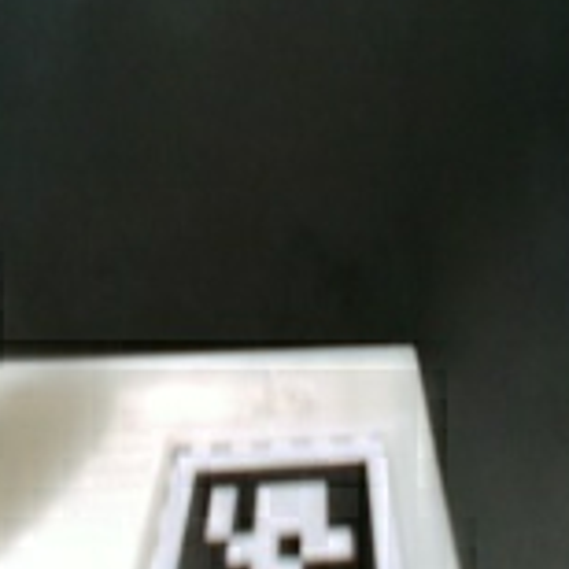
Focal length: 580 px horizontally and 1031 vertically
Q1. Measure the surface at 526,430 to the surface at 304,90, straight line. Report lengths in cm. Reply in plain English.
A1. Straight-line distance, the surface at 526,430 to the surface at 304,90: 5.4 centimeters.

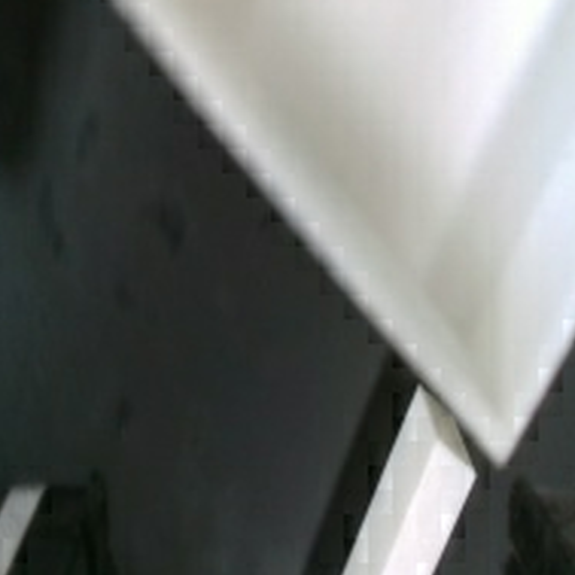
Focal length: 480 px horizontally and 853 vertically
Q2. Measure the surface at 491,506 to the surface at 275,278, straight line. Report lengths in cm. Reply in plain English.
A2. Straight-line distance, the surface at 491,506 to the surface at 275,278: 13.2 centimeters.

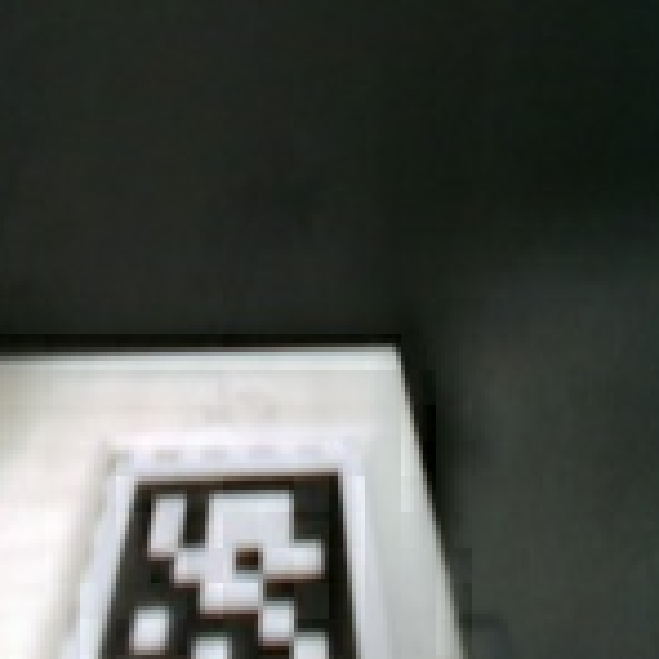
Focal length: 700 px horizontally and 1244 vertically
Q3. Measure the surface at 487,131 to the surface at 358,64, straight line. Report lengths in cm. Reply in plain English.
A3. Straight-line distance, the surface at 487,131 to the surface at 358,64: 1.6 centimeters.

